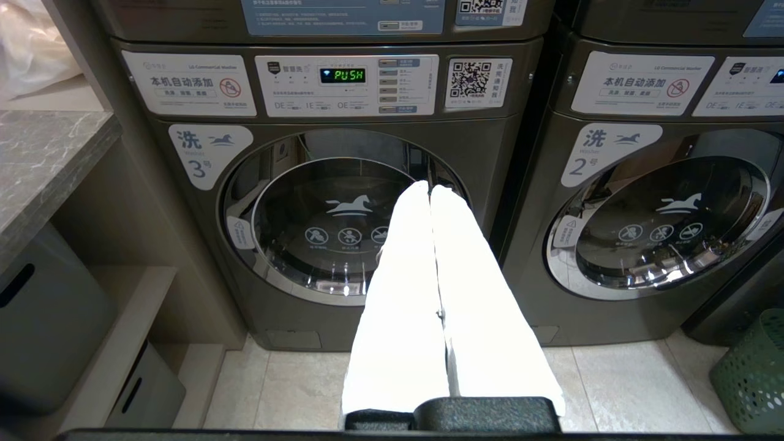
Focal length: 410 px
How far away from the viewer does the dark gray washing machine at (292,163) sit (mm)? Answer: 770 millimeters
